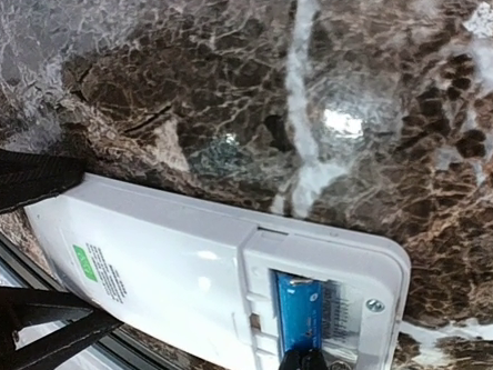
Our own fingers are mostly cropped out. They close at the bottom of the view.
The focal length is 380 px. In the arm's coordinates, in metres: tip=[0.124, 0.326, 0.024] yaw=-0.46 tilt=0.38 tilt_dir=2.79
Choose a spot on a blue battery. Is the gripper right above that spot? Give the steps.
Blue battery: at (298, 292)
Going straight down, the gripper lands at: (321, 326)
Error right in the image ≈ -0.001 m
Error up in the image ≈ 0.027 m
Image right, in the arm's axes = (cos(yaw), sin(yaw)) = (cos(-0.46), sin(-0.46)) = (0.896, -0.444)
Image up, in the arm's axes = (-sin(yaw), cos(yaw)) = (0.444, 0.896)
Move = error right · image right + error up · image up = -0.001 · (0.896, -0.444) + 0.027 · (0.444, 0.896) = (0.011, 0.025) m
New position = tip + move = (0.124, 0.326) + (0.011, 0.025) = (0.135, 0.351) m
Distance to move = √(0.011² + 0.025²) = 0.027 m
Lined up (within 0.02 m)? 0.027 ≥ 0.02, so no
